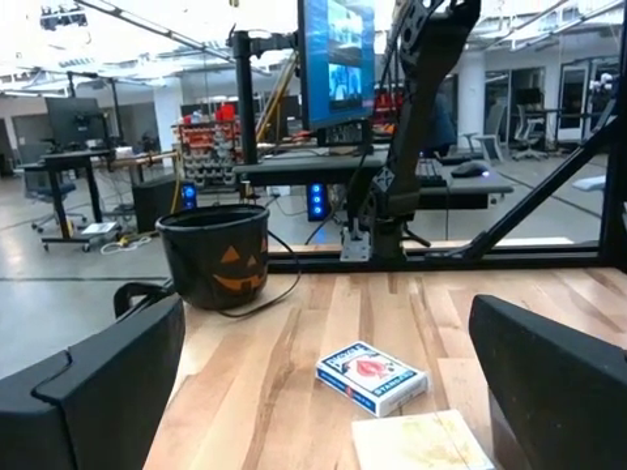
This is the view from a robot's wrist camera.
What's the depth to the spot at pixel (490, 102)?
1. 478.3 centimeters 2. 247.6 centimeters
1
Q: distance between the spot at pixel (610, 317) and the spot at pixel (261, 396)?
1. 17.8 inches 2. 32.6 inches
1
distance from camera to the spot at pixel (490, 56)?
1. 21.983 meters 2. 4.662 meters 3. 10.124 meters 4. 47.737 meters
2
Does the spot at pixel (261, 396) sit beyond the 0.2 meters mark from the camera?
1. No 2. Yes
2
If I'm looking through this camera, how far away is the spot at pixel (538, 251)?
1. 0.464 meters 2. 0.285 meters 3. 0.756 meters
3
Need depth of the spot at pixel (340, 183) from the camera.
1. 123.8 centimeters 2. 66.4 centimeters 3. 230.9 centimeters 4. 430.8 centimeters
1
